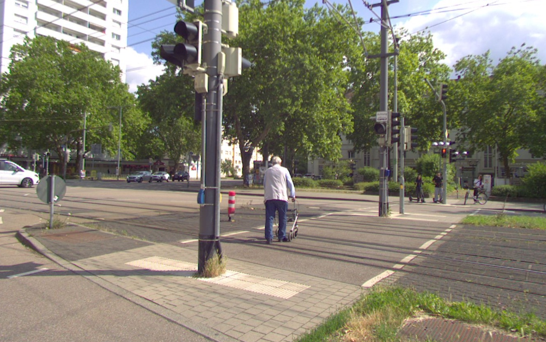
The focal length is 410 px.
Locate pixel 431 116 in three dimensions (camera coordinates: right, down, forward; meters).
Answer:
(23.30, -7.82, 60.59)

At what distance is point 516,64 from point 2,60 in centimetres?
7917

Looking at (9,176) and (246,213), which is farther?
(9,176)

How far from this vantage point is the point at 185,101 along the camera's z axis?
34821 mm

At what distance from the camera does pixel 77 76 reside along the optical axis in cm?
6194

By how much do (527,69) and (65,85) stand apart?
63.0 metres

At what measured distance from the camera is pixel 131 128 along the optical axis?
72.2 meters

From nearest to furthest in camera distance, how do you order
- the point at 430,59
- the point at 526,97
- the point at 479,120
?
the point at 526,97 < the point at 479,120 < the point at 430,59

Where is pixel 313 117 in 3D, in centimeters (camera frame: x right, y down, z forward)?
(359, -459, 3606)

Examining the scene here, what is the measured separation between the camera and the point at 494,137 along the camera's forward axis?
55.7 meters

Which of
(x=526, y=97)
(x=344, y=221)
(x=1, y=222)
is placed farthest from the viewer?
(x=526, y=97)

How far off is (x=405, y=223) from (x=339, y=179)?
38852mm

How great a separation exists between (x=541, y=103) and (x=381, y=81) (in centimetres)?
1833

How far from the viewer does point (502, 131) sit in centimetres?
4824

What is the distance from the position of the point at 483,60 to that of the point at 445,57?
729cm

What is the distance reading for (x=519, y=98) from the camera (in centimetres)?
4840

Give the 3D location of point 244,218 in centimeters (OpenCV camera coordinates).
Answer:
(-91, 146, 1303)

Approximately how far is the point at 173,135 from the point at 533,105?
58.4 meters

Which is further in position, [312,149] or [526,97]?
[526,97]

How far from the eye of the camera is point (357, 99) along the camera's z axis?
65.1m

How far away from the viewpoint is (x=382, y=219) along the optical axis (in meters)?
13.1

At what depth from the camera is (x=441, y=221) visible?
515 inches

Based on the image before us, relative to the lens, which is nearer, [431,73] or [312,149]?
[312,149]
